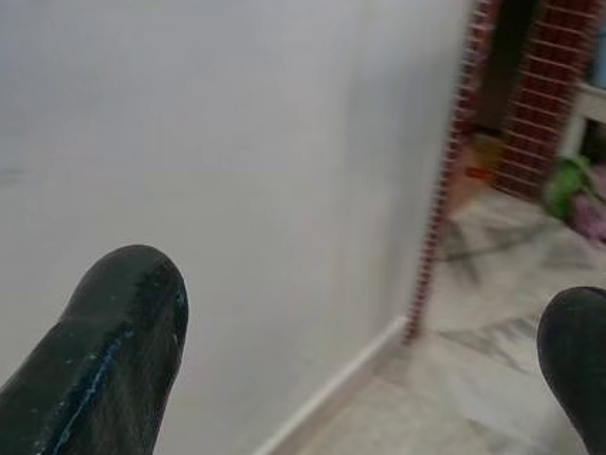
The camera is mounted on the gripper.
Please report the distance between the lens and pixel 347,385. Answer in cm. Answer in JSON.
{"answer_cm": 109.1}

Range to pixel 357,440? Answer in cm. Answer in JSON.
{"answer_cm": 104.3}

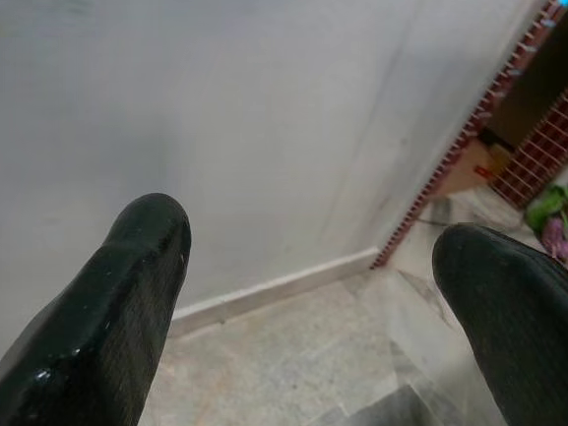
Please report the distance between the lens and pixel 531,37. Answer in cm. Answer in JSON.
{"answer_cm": 74.9}

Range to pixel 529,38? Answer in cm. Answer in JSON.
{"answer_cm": 75.1}

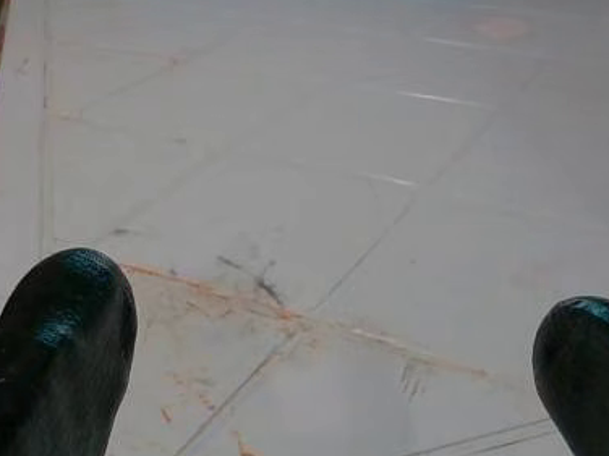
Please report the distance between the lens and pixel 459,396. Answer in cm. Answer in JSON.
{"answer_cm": 21.3}

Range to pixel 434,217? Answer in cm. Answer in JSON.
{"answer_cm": 30.2}

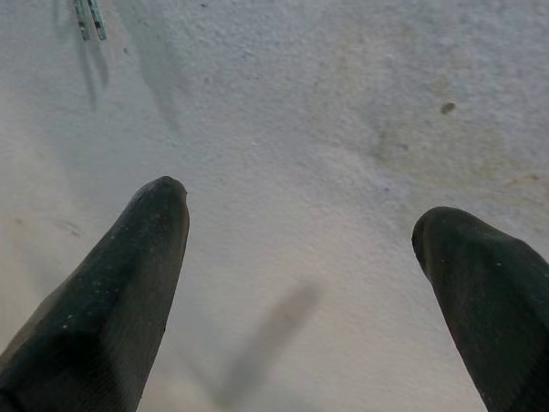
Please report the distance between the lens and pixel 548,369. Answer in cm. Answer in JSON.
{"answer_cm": 5.7}

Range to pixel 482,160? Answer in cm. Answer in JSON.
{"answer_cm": 11.0}

